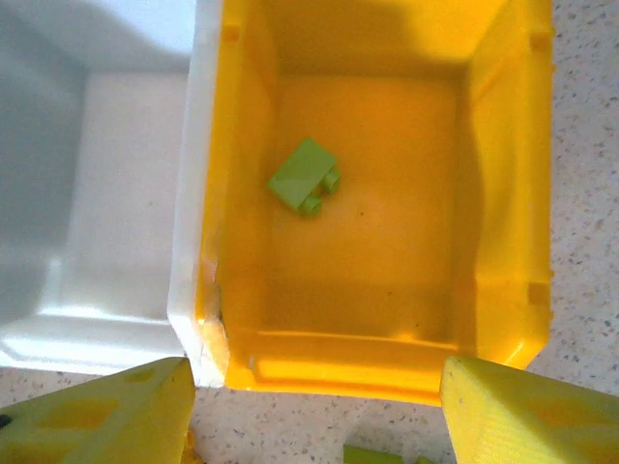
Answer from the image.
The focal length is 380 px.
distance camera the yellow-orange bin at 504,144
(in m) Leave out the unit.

0.146

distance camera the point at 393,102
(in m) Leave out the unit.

0.210

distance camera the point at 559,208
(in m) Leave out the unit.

0.202

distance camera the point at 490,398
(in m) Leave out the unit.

0.069

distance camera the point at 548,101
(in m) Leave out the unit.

0.131

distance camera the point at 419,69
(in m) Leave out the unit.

0.200

